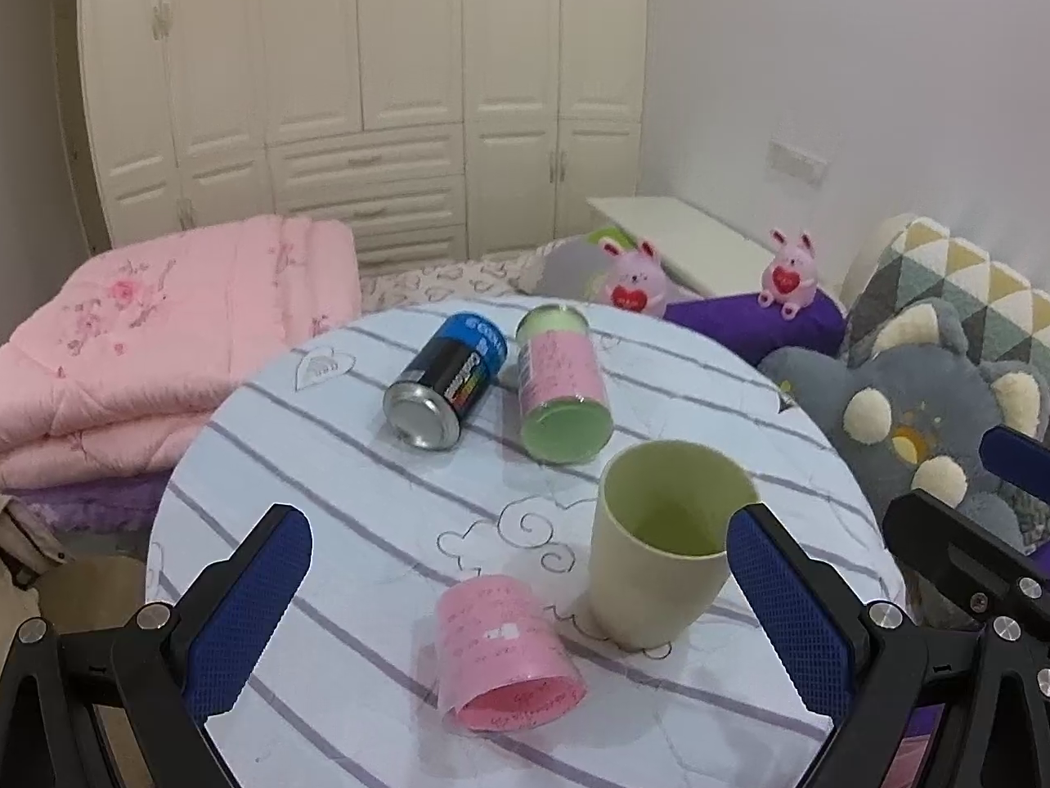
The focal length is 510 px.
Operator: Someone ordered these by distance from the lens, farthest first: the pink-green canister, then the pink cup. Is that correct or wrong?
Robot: Correct
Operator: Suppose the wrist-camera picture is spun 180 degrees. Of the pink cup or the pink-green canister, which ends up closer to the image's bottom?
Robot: The pink-green canister
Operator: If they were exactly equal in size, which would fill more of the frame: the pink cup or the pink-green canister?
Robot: The pink cup
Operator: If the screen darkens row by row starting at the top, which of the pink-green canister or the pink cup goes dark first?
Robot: The pink-green canister
